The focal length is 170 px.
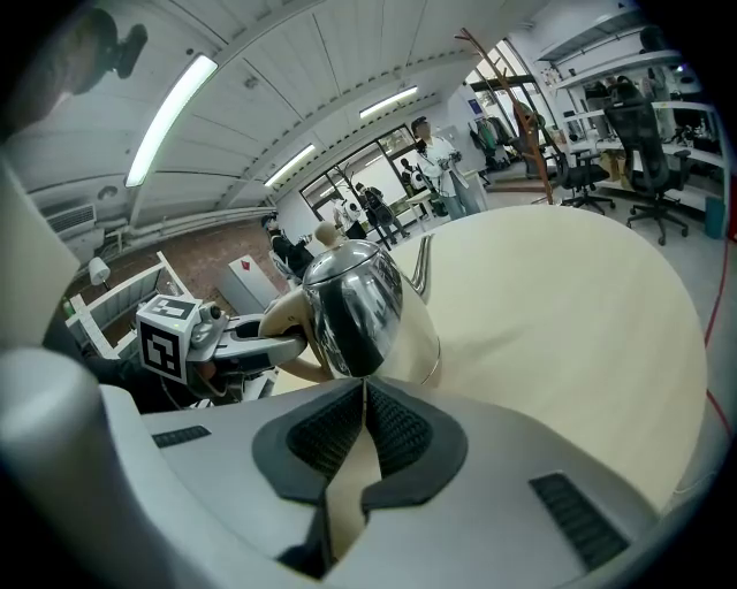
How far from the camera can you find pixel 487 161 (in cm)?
349.9

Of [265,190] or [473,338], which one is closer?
[473,338]

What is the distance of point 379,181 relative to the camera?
436.6cm

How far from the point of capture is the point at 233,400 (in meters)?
0.167

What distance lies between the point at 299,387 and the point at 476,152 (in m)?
5.920

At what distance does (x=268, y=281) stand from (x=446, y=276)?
118.84 inches

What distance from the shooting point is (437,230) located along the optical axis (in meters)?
0.756

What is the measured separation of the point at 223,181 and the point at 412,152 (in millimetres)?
4546

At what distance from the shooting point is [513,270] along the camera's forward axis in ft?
0.972

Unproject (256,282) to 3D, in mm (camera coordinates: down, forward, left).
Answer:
(-163, 2494, 1735)

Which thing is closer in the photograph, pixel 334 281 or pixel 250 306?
pixel 334 281

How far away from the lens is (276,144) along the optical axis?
2295mm

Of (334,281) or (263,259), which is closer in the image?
(334,281)

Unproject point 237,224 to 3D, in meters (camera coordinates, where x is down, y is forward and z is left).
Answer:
(-1.589, 3.401, 3.001)

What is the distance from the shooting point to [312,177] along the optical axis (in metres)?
4.219

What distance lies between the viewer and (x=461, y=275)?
0.394 m

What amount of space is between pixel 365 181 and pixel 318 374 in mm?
5235

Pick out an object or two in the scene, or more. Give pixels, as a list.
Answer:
- kettle (351, 305)
